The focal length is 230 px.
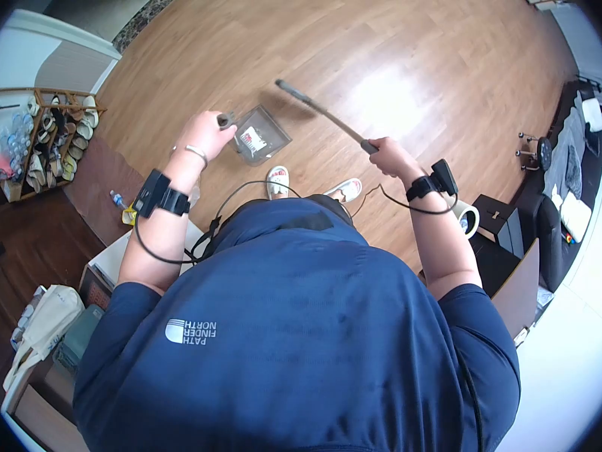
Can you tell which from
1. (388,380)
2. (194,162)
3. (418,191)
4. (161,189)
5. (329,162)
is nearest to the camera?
(388,380)

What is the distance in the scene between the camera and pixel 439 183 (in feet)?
1.241

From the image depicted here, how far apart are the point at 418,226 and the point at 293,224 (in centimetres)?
24.2

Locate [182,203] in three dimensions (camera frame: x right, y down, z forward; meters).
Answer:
(-0.187, -0.035, 0.331)

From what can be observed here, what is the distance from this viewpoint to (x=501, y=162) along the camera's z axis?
1.470 meters

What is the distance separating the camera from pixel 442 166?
0.368 meters

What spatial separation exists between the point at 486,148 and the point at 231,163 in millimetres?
1986

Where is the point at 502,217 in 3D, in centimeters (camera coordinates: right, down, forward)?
(150.8, -5.3, 123.4)

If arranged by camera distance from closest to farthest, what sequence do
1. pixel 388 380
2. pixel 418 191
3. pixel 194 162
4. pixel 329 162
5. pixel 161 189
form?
pixel 388 380
pixel 161 189
pixel 194 162
pixel 418 191
pixel 329 162

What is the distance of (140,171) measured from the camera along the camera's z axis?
1220 mm

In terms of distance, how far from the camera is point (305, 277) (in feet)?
0.671

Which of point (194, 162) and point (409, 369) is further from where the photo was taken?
point (194, 162)

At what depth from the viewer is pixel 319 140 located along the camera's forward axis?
4.174ft

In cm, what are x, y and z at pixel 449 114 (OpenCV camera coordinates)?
(109.1, -80.8, 128.6)

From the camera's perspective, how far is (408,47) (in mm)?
1107

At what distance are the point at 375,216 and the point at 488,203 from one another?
109.0 centimetres

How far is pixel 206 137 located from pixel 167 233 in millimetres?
168

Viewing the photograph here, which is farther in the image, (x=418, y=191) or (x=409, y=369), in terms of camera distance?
(x=418, y=191)

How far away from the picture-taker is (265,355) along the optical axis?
6.06 inches

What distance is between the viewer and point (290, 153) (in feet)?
4.219

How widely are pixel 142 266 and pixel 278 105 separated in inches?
45.20

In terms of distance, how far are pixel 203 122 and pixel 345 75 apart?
1205mm
